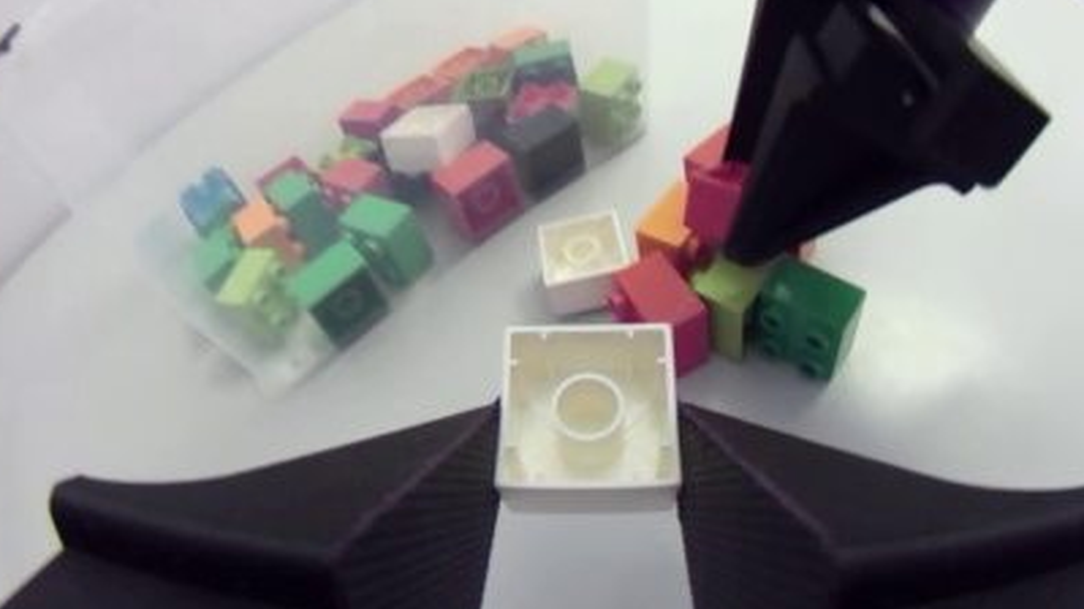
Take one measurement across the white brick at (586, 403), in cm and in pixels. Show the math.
Physical span ≈ 2.9 cm
Opposite edges: (585, 328), (588, 489)
Apparent span = √((588 - 585)² + (489 - 328)²) = 161 px
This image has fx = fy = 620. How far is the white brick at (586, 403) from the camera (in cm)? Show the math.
Distance from the camera = focal length · physical span / apparent span = 620 · 2.9 / 161 = 11.2 cm
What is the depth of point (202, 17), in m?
0.132
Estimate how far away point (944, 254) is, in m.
0.226
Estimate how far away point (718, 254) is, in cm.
20.8
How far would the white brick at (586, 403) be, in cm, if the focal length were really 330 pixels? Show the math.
Distance from the camera = focal length · physical span / apparent span = 330 · 2.9 / 161 = 5.9 cm
